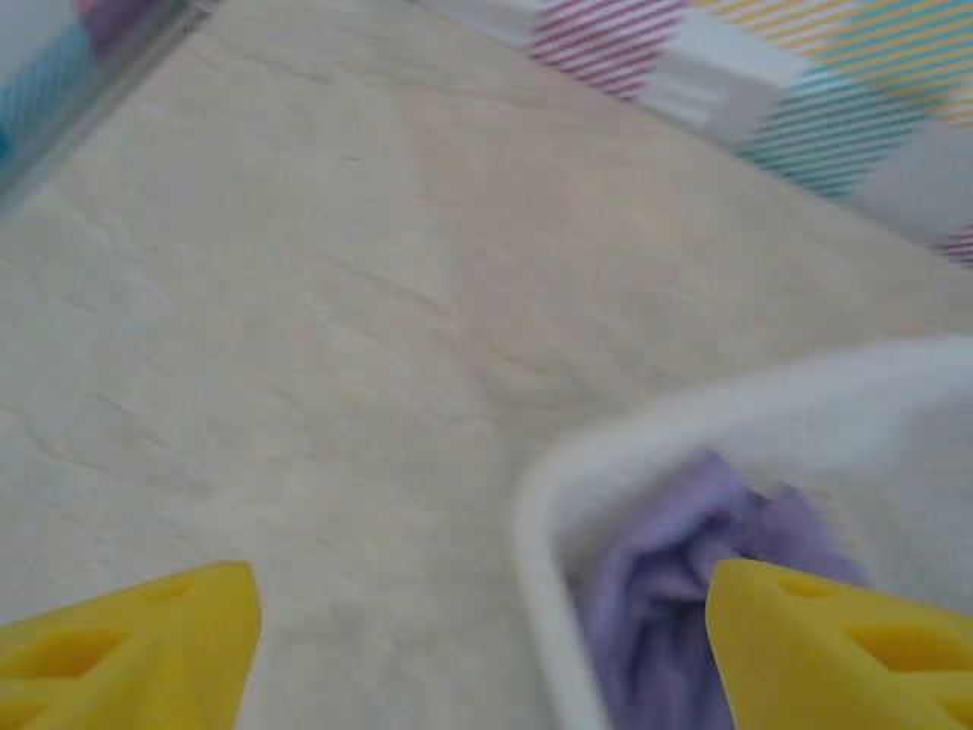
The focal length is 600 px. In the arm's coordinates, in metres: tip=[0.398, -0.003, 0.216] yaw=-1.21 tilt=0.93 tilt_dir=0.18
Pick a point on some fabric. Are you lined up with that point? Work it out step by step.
Fabric: pixel (843, 95)
Going straight down, the gripper lands at: (375, 636)
Offset right in the image ≈ 0.276 m
Offset up in the image ≈ 0.321 m
Image right, in the arm's axes = (cos(yaw), sin(yaw)) = (cos(-1.21), sin(-1.21)) = (0.353, -0.936)
Image up, in the arm's axes = (-sin(yaw), cos(yaw)) = (0.936, 0.353)
Move = offset right × image right + offset up × image up = 0.276 × (0.353, -0.936) + 0.321 × (0.936, 0.353) = (0.398, -0.145) m
New position = tip + move = (0.398, -0.003) + (0.398, -0.145) = (0.796, -0.148) m
Length of the move = √(0.398² + (-0.145)²) = 0.424 m
Lined up (within 0.02 m)? 0.424 ≥ 0.02, so no
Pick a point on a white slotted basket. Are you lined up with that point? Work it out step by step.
White slotted basket: pixel (890, 475)
Going straight down, the gripper lands at: (375, 636)
Offset right in the image ≈ 0.299 m
Offset up in the image ≈ 0.087 m
Image right, in the arm's axes = (cos(yaw), sin(yaw)) = (cos(-1.21), sin(-1.21)) = (0.353, -0.936)
Image up, in the arm's axes = (-sin(yaw), cos(yaw)) = (0.936, 0.353)
Move = offset right × image right + offset up × image up = 0.299 × (0.353, -0.936) + 0.087 × (0.936, 0.353) = (0.187, -0.249) m
New position = tip + move = (0.398, -0.003) + (0.187, -0.249) = (0.585, -0.252) m
Length of the move = √(0.187² + (-0.249)²) = 0.311 m
Lined up (within 0.02 m)? 0.311 ≥ 0.02, so no
